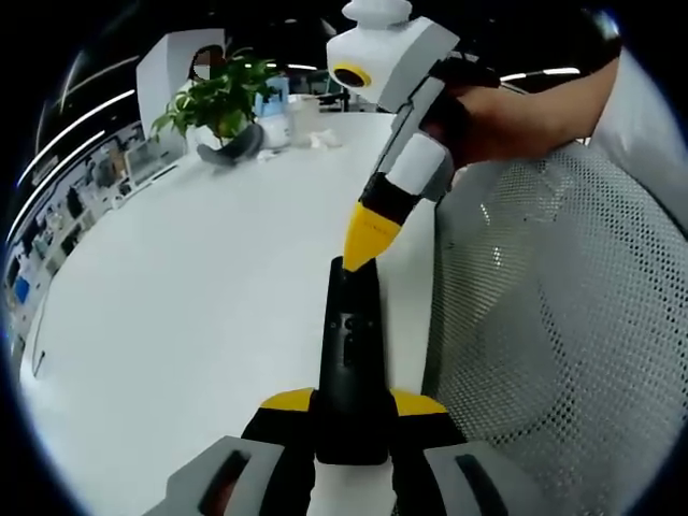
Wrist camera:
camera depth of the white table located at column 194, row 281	189 millimetres
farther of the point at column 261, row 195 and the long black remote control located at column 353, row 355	the point at column 261, row 195
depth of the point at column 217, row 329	153 millimetres
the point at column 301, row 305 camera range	170 millimetres
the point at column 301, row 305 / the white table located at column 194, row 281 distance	126 millimetres
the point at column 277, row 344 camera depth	147 millimetres
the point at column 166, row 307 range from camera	165 millimetres
